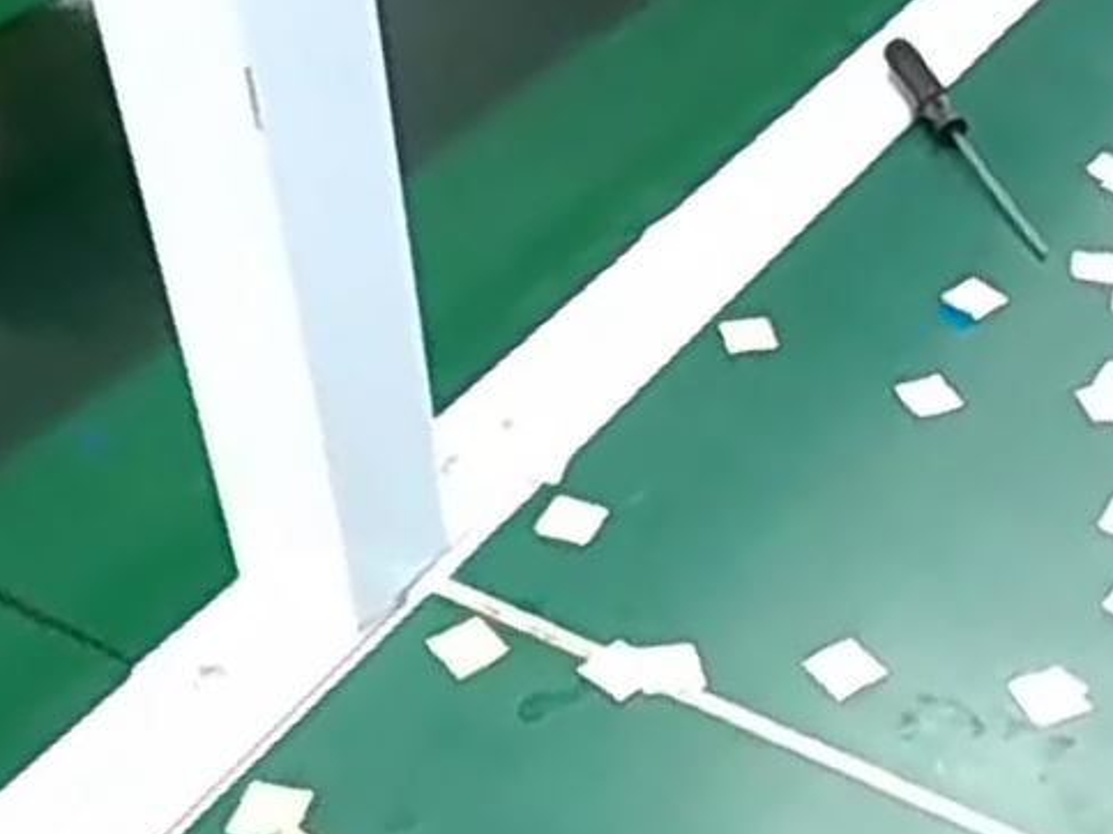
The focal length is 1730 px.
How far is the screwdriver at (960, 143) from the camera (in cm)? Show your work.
Edge pixels: (896, 38), (1037, 261)
Actual size across the view ≈ 9.4 cm
Size in the image = √((1037 − 896)² + (261 − 38)²) = 264 px
Distance = focal length × actual size ÷ size in the image = 1730 × 9.4 ÷ 264 = 61.6 cm
